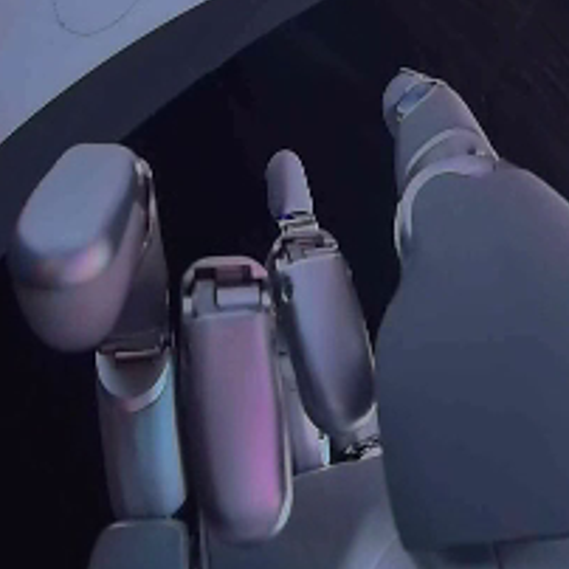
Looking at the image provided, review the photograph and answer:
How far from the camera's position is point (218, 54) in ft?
1.073

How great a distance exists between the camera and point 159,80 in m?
0.281

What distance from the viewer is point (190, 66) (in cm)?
30.5

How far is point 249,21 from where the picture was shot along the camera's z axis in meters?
0.324

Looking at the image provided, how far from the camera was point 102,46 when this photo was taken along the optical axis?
19.6 centimetres

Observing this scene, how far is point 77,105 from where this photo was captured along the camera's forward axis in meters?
0.220
